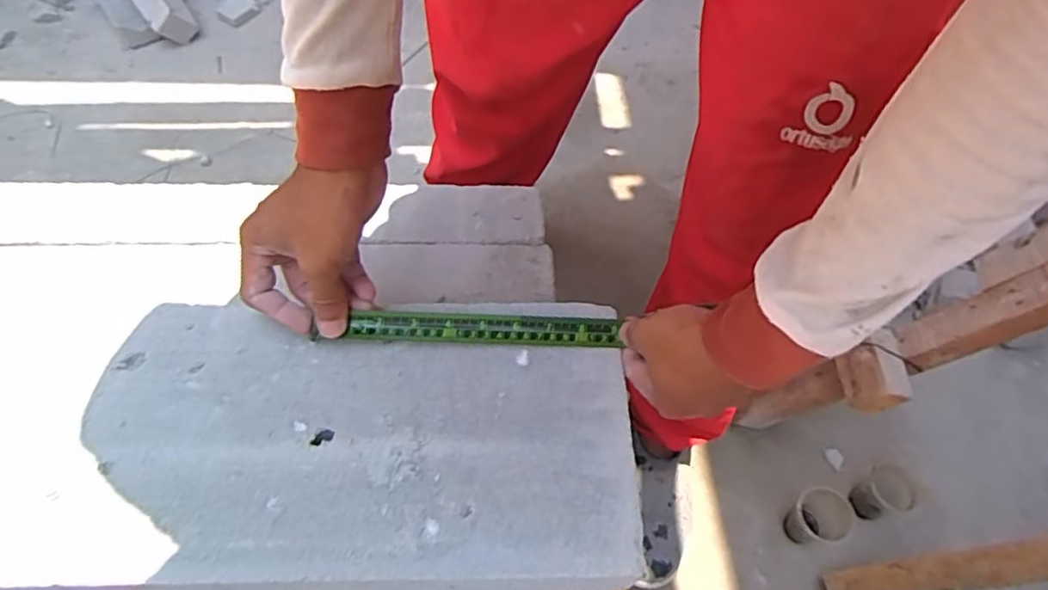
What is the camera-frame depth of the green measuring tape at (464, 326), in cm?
46.8
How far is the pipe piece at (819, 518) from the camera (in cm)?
82.9
